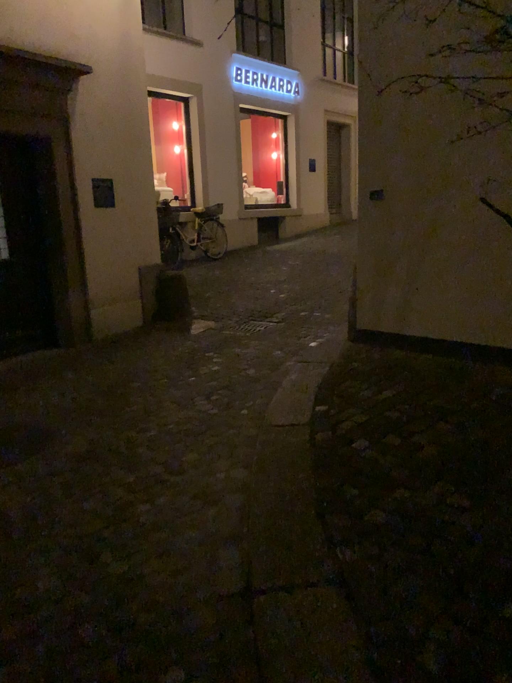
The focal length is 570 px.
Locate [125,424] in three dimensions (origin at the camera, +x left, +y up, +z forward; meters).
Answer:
(0.80, -0.55, 3.48)

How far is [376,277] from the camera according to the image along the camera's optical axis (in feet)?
14.6

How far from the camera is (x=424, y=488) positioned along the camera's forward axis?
2.31 metres

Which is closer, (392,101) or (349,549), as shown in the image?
(349,549)

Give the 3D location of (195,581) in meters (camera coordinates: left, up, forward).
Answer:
(0.22, -0.89, 2.04)

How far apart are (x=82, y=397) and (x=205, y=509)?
6.08 feet

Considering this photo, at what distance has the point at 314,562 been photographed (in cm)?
195

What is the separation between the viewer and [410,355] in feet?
13.7

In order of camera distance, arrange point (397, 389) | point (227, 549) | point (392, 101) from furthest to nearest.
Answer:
1. point (392, 101)
2. point (397, 389)
3. point (227, 549)

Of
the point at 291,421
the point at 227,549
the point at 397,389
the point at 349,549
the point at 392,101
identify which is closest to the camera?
the point at 349,549

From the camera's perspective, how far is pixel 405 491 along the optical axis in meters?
2.30

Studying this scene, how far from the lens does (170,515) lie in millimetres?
2453

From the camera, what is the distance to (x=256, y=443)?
120 inches

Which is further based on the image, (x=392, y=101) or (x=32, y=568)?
(x=392, y=101)

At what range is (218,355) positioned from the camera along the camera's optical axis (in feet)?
15.8

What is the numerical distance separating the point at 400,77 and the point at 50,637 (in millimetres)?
3901

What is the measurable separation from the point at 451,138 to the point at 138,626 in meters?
3.45

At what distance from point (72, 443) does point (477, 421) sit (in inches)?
87.6

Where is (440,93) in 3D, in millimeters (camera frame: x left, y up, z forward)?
(-1248, 1621, 3812)

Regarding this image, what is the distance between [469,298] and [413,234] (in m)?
0.63

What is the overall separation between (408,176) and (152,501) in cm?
291

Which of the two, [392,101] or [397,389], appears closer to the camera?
[397,389]

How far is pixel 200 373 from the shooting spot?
171 inches
